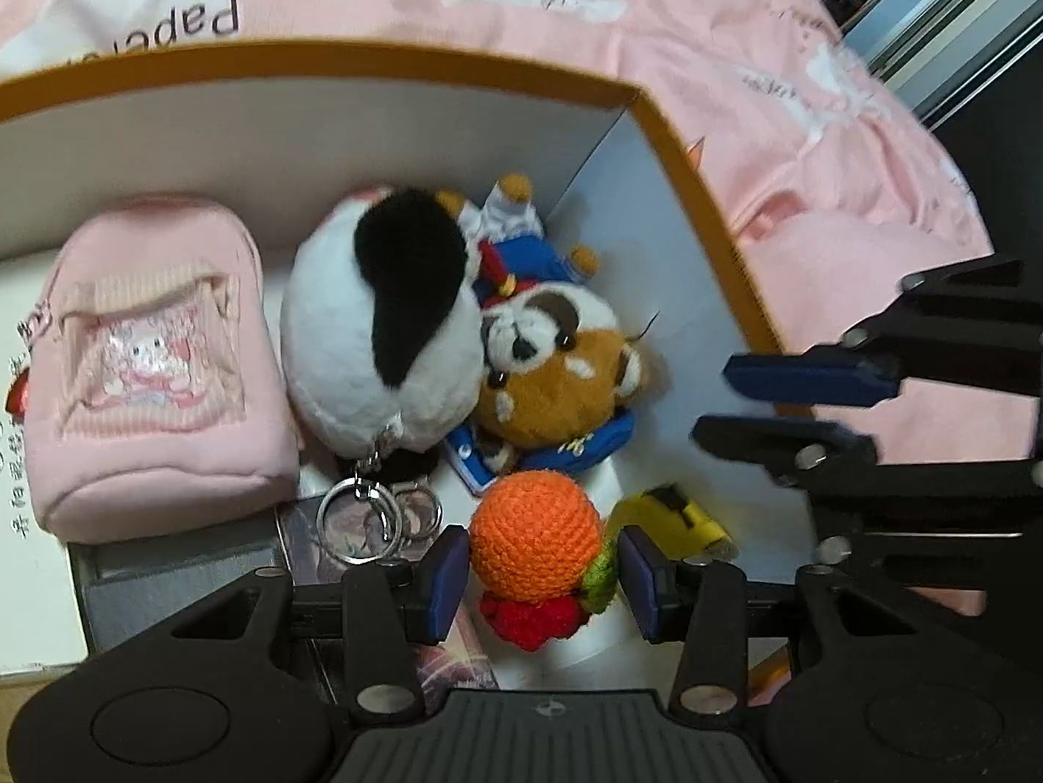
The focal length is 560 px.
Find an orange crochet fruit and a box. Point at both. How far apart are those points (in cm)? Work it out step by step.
Orange crochet fruit: at (536, 526), depth ≈ 14.5 cm
Box: at (271, 130), depth ≈ 15.6 cm
Offset across the image ≈ 15.8 cm
Depth offset = 15.6 − 14.5 = 1.1 cm
Straight-line distance = √(offset across the image² + depth offset²) = √(15.8² + 1.1²) = 15.8 cm
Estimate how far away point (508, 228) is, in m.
0.222
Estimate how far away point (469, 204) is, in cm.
22.6
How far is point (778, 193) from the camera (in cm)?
30.4
